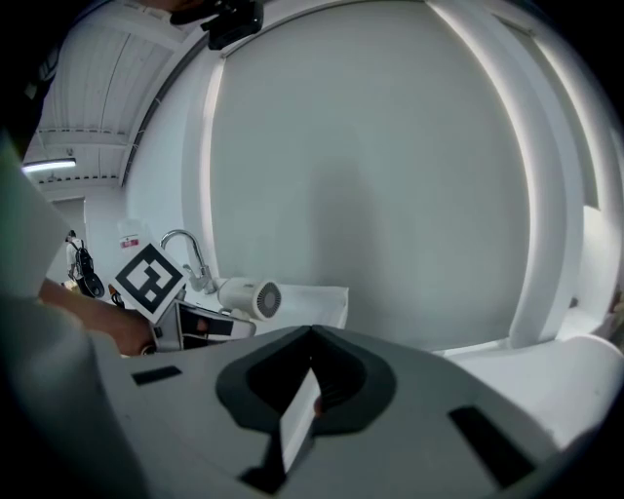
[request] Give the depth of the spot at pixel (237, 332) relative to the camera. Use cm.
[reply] 17.1 centimeters
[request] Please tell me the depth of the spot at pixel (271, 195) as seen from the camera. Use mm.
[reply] 540 millimeters
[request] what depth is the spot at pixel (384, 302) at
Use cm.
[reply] 47.6 centimeters
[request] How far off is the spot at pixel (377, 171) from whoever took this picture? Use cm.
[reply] 40.7 centimeters
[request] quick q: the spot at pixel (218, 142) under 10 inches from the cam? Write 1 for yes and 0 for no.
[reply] 0
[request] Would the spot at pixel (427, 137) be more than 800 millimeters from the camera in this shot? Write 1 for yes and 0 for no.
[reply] 0
